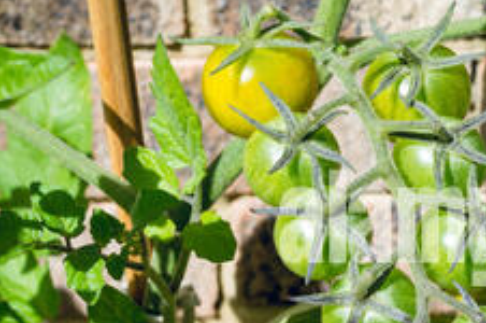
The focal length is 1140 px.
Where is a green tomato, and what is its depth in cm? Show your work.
Position in the image: (431, 89)
Endpoints: (362, 87), (469, 91)
Apparent size = √((469 − 362)² + (91 − 87)²) = 107 px
Physical size ≈ 2.5 cm
Distance from the camera = focal length × physical size / apparent size = 1140 × 2.5 / 107 = 26.6 cm
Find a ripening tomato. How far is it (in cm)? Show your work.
Position in the image: (248, 89)
Endpoints: (205, 97), (317, 72)
Apparent size = √((317 − 205)² + (97 − 72)²) = 115 px
Physical size ≈ 2.7 cm
Distance from the camera = focal length × physical size / apparent size = 1140 × 2.7 / 115 = 26.8 cm
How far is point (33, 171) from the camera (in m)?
0.332
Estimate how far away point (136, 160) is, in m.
0.287
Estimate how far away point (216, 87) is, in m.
0.272
